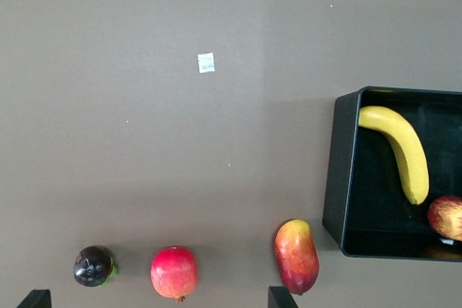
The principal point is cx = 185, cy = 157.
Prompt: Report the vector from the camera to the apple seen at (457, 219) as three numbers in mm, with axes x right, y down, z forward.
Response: 415, 94, 555

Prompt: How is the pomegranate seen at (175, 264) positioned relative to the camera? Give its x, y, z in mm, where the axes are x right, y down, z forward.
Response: -15, 165, 566

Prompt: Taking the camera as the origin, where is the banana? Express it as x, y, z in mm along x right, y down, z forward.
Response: 295, -57, 556

